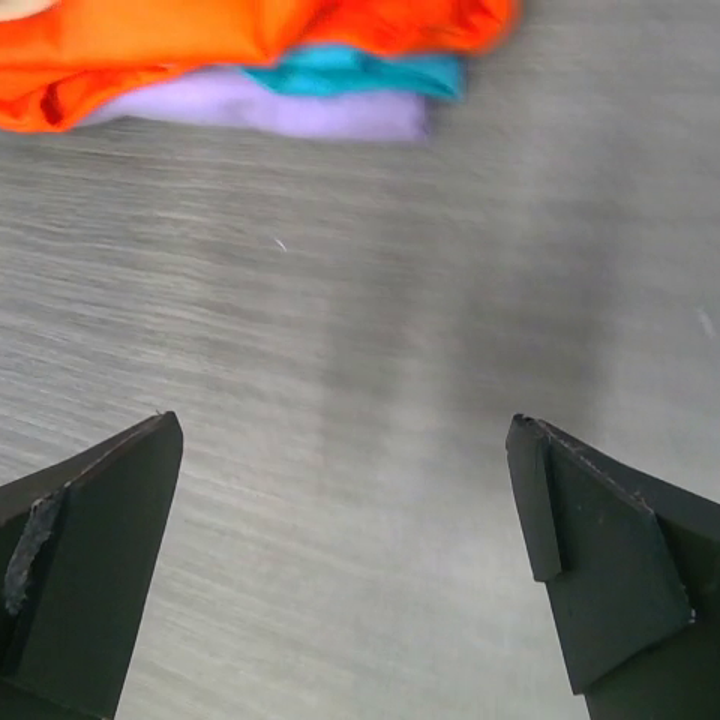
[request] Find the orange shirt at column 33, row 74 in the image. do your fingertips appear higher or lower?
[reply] lower
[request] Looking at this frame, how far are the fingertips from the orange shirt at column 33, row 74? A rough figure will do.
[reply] 19 cm
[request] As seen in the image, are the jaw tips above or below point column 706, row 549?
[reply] above
